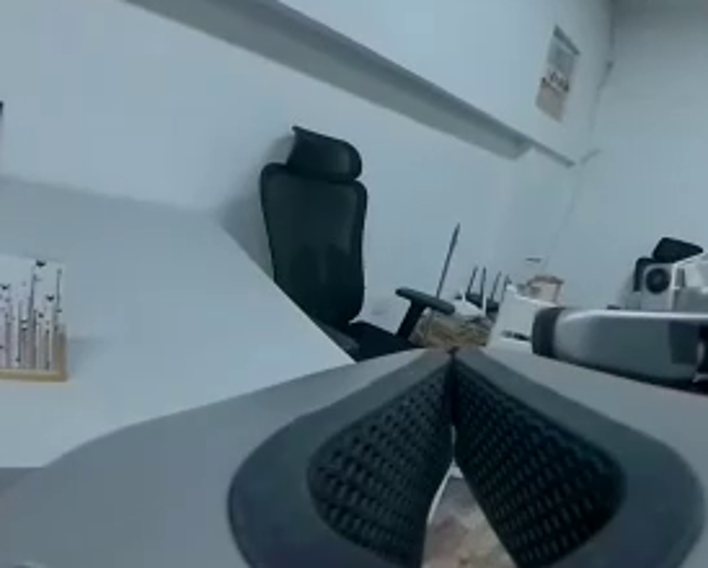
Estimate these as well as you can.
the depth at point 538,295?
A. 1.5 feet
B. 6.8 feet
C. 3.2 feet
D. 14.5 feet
B
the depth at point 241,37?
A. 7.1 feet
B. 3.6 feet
B
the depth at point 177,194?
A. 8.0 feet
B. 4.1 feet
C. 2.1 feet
B
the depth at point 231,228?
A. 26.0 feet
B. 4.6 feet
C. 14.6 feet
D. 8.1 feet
B
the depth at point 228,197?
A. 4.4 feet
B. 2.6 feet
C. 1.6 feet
A
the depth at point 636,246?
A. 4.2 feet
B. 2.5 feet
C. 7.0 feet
C
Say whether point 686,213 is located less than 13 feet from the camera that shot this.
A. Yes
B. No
A
